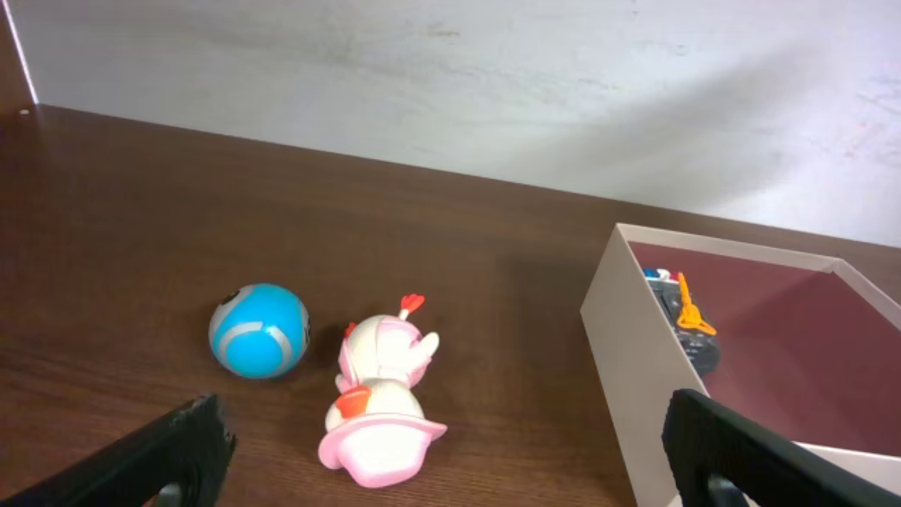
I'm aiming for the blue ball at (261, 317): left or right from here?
left

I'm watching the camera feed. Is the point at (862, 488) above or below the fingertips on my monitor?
below

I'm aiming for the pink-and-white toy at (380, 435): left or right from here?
left

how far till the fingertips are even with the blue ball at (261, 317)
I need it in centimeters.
around 15.2 centimeters

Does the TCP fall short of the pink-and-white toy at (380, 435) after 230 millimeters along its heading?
no

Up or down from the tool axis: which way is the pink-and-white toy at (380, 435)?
down

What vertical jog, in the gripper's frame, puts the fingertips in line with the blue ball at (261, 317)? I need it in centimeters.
down by 7.8 centimeters

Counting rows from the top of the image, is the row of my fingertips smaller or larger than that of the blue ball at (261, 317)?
larger

